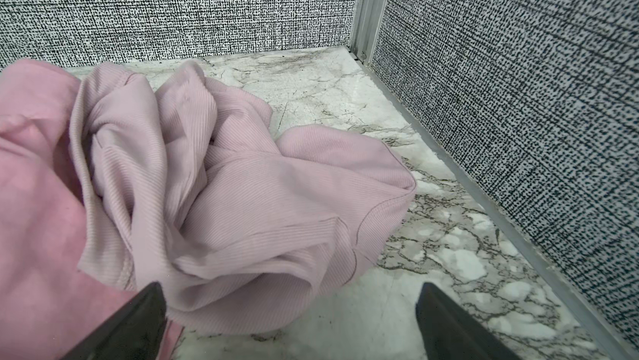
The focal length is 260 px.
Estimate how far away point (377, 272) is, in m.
0.183
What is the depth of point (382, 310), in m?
0.165
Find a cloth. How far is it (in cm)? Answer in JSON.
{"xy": [254, 222], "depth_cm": 14.1}
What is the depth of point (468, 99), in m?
0.301
